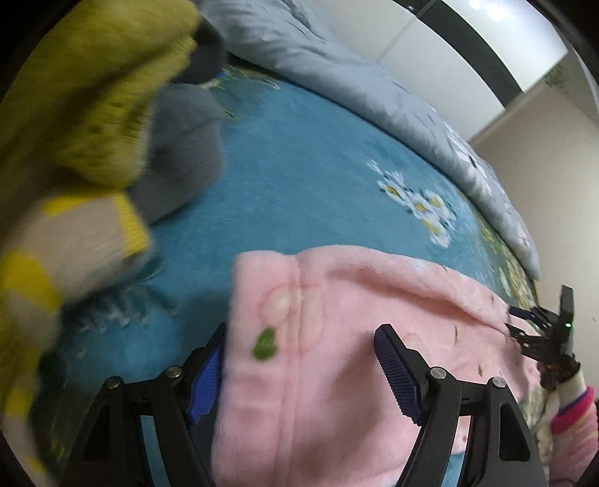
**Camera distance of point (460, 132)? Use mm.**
1354 mm

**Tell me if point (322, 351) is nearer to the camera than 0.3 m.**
Yes

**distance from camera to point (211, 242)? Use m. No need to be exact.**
0.16 m

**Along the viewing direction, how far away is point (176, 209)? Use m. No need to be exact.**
0.15 m

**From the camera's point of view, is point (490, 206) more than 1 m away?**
No

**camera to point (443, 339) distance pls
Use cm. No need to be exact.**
18 cm

